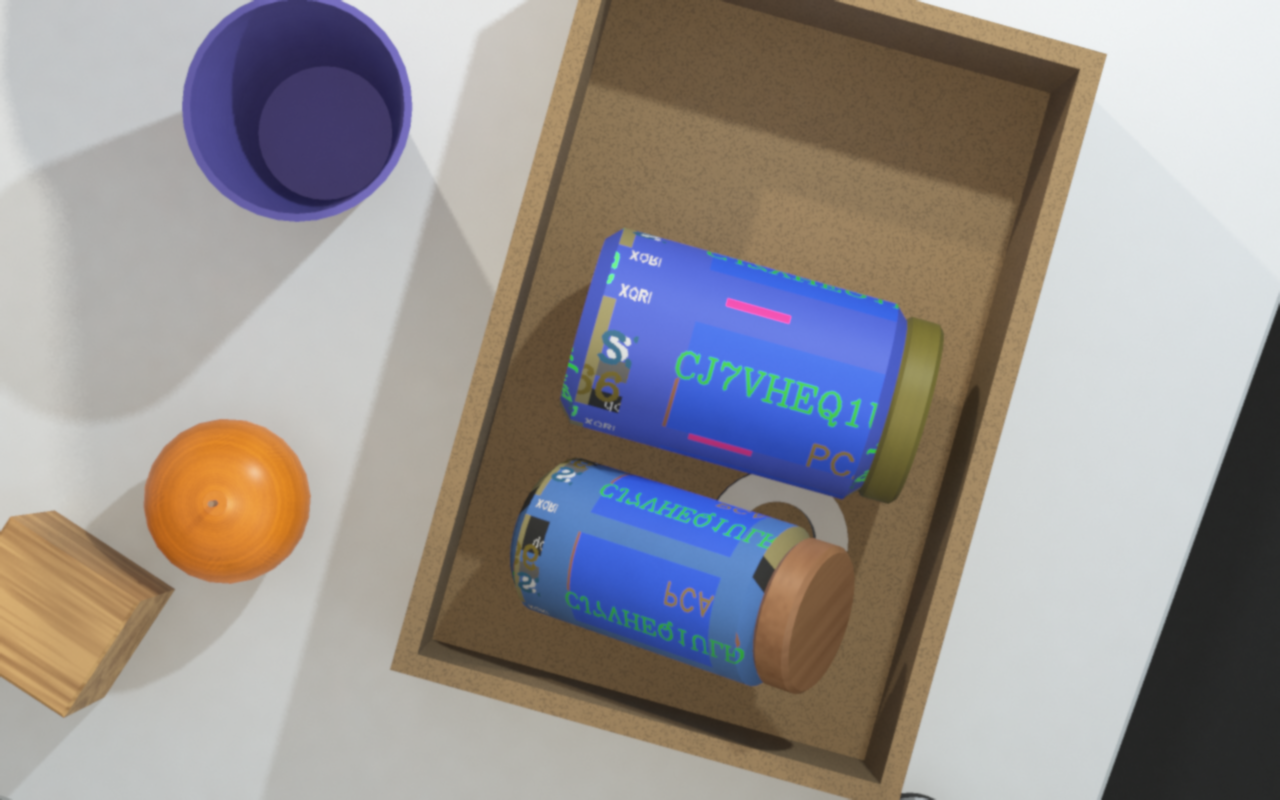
**Does the jar at pixel 751,368 measure less than 20cm from side to side?
A: No
B: Yes**
B

**Along its longest axis, how long is the jar at pixel 751,368?
A: 4.8cm
B: 2.8cm
C: 8.1cm
D: 13.6cm**
D

**Distance of the jar at pixel 751,368 from the lens?
A: 197.7cm
B: 98.5cm**
B

